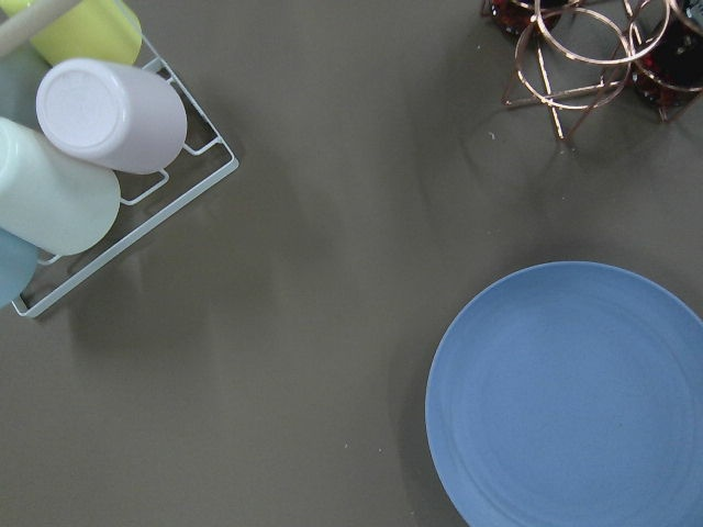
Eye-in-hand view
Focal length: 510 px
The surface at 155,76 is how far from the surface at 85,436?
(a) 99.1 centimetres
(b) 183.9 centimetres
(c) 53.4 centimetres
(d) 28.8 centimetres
d
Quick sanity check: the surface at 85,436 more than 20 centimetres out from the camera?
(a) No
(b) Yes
b
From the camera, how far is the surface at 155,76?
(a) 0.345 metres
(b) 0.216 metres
a
